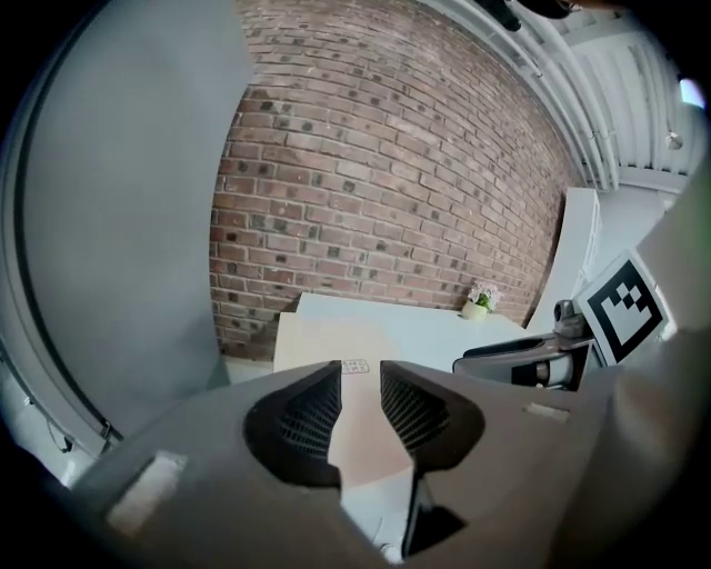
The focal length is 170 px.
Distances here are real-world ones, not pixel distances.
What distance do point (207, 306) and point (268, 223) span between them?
13.61 inches

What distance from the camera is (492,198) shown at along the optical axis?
2.105ft

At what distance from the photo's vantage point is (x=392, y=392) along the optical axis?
87 millimetres

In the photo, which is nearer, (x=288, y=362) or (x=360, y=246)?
(x=288, y=362)

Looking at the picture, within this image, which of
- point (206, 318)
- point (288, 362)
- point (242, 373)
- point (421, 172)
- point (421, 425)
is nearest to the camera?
point (421, 425)

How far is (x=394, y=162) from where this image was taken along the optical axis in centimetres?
51.4

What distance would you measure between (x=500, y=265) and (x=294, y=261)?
1066 mm

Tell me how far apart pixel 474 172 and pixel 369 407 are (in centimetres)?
91.5

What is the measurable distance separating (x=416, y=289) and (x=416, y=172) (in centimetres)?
47.2

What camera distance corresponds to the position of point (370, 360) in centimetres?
27.2

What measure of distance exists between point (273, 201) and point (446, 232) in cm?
66.9

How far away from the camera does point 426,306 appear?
2.470ft

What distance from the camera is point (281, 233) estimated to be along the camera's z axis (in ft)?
1.706

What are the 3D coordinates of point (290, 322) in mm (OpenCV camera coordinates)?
(-134, 84, 316)

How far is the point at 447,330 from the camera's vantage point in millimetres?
581

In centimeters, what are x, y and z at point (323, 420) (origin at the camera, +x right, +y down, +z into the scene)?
(-1.9, 7.8, 7.7)

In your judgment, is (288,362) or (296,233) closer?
(288,362)

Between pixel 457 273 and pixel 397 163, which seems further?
pixel 457 273

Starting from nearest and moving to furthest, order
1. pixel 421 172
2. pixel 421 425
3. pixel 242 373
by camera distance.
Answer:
pixel 421 425 → pixel 421 172 → pixel 242 373

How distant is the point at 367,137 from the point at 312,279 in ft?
1.763

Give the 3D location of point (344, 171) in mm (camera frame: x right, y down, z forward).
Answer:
(-41, -361, 495)

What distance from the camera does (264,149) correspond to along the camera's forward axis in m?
0.414

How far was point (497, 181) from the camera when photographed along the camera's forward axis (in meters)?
0.617
